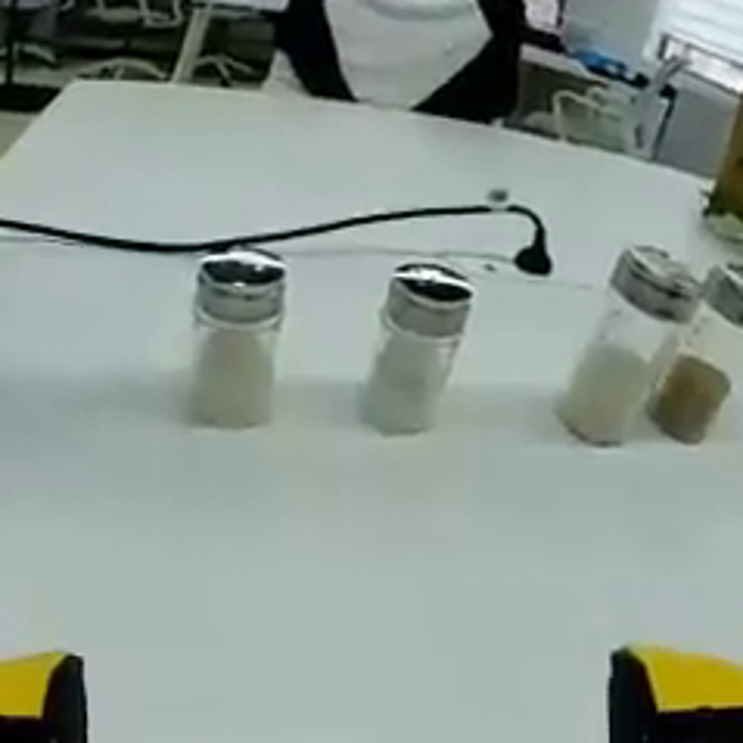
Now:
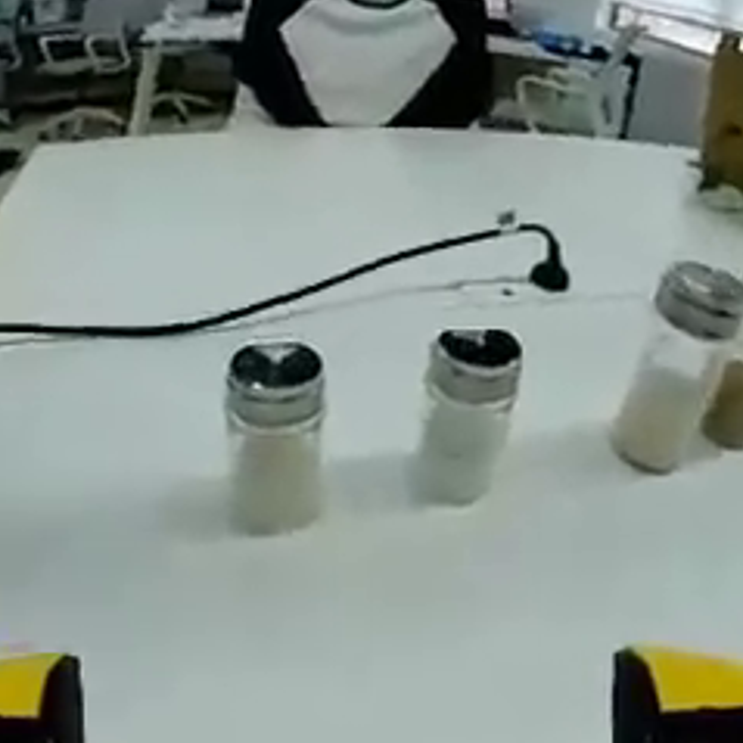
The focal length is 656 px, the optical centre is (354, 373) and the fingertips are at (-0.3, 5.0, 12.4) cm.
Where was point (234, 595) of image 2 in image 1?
[178, 479]
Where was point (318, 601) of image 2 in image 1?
[251, 491]
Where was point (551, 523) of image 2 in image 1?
[493, 468]
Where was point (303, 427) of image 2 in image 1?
[261, 326]
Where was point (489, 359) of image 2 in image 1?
[440, 294]
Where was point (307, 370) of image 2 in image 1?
[271, 276]
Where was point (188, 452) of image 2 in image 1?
[155, 349]
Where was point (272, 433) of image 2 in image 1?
[233, 329]
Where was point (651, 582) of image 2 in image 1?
[587, 544]
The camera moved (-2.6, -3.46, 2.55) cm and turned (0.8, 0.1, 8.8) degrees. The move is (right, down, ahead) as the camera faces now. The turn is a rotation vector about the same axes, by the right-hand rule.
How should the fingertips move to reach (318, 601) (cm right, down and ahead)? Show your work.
Match in image 1: (251, 491)
Lens distortion: too large to triangulate
Depth ≈ 28.9 cm
Right of the camera ≈ -1.7 cm
Down from the camera ≈ 10.5 cm
From the fingertips = (right, down, depth) − fingertips = (-1.7, 10.5, 28.9) − (-0.3, 5.0, 12.4) = (-1.4, 5.5, 16.5) cm
Would the fingertips close on that exact spot? no
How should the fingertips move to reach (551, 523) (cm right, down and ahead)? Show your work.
Match in image 1: (493, 468)
Lens distortion: too large to triangulate
Depth ≈ 33.9 cm
Right of the camera ≈ 10.7 cm
Down from the camera ≈ 8.2 cm
From the fingertips = (right, down, depth) − fingertips = (10.7, 8.2, 33.9) − (-0.3, 5.0, 12.4) = (11.0, 3.2, 21.5) cm
Would the fingertips close on that exact spot? no
